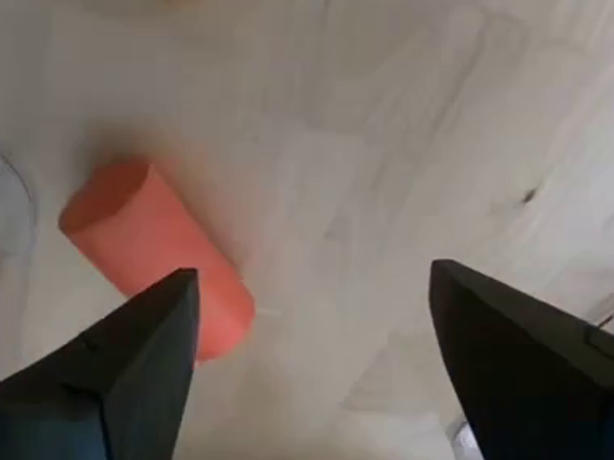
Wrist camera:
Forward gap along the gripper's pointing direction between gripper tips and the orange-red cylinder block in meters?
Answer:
0.034 metres.
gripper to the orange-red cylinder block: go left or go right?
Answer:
Left.
